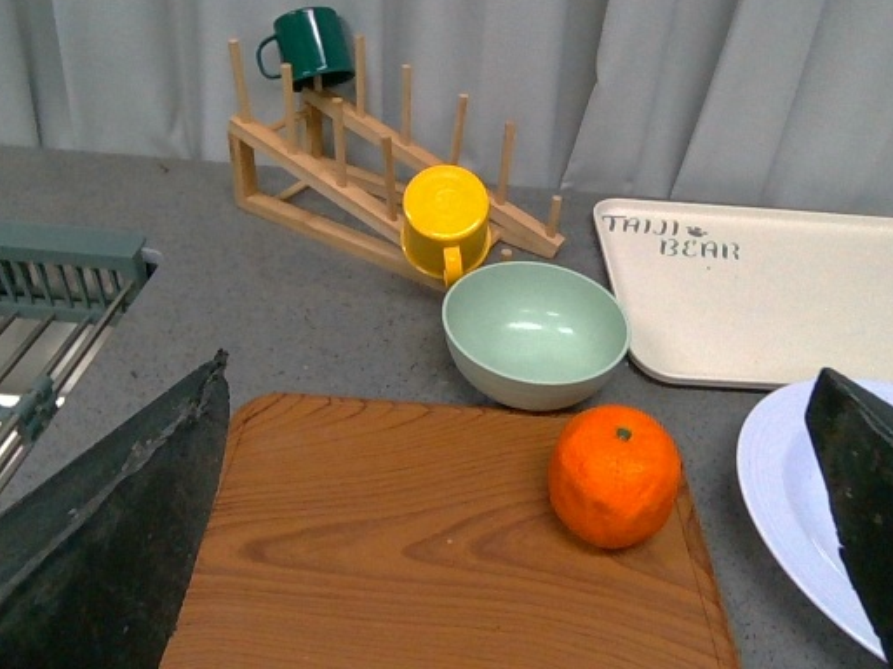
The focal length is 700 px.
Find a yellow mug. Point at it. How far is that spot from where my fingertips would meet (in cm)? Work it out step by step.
Where the fingertips would meet: at (518, 387), depth: about 10.2 cm
Yellow mug: at (446, 237), depth: about 52.9 cm
Ahead = object depth - fingertip depth = 52.9 - 10.2 = 42.7 cm
Right of the fingertips: about -1.1 cm
Down from the fingertips: about -3.6 cm
Distance = sqrt(ahead^2 + right^2 + down^2) = sqrt(42.7^2 + (-1.1)^2 + (-3.6)^2) = 42.9 cm
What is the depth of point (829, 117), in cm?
72.8
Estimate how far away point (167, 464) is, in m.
0.080
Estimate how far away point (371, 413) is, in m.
0.479
